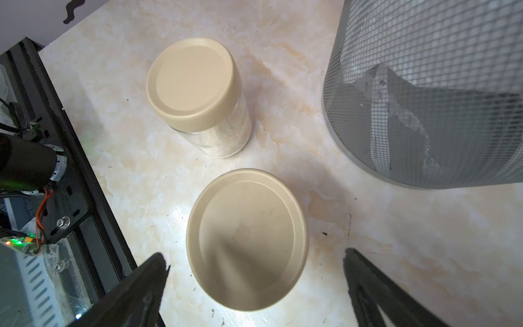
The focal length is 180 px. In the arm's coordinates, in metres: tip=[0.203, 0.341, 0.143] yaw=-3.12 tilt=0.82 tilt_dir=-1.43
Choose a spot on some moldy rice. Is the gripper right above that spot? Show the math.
Moldy rice: pixel (225, 139)
Where the gripper would land: (260, 255)
Error right in the image ≈ -0.042 m
Error up in the image ≈ 0.100 m
Image right, in the arm's axes = (cos(yaw), sin(yaw)) = (cos(-3.12), sin(-3.12)) = (-1.000, -0.022)
Image up, in the arm's axes = (-sin(yaw), cos(yaw)) = (0.022, -1.000)
Move = error right × image right + error up × image up = -0.042 × (-1.000, -0.022) + 0.100 × (0.022, -1.000) = (0.044, -0.099) m
Goal = tip + move = (0.203, 0.341) + (0.044, -0.099) = (0.247, 0.242) m
Length of the move = √(0.044² + (-0.099)²) = 0.108 m
Lined up (within 0.02 m)? 0.108 ≥ 0.02, so no
